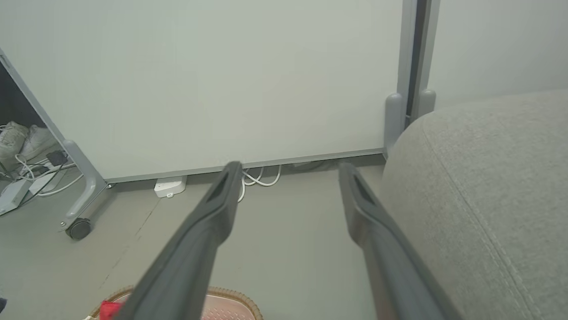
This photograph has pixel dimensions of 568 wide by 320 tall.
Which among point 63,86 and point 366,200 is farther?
point 63,86

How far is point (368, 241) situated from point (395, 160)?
1.012 feet

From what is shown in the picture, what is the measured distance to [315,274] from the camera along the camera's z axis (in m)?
0.534

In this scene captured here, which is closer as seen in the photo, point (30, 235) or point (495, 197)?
point (495, 197)

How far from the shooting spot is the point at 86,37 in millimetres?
570

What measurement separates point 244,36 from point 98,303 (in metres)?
0.703

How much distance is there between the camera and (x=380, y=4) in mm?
494

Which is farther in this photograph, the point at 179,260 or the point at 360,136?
the point at 360,136

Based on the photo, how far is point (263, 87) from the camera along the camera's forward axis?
2.035 feet

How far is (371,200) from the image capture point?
8.3cm

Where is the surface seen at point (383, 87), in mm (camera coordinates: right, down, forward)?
(250, -182, 602)

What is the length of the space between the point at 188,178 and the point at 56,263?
434mm

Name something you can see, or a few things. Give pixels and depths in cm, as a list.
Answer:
- castor (79, 229): 74.4 cm
- white panel wall (224, 68): 59.8 cm

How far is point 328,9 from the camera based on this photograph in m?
0.507

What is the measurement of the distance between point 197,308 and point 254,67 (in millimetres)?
590

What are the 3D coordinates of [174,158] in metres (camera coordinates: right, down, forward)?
(-0.343, -0.005, 0.779)

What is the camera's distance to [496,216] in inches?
7.25

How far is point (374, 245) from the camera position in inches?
2.76
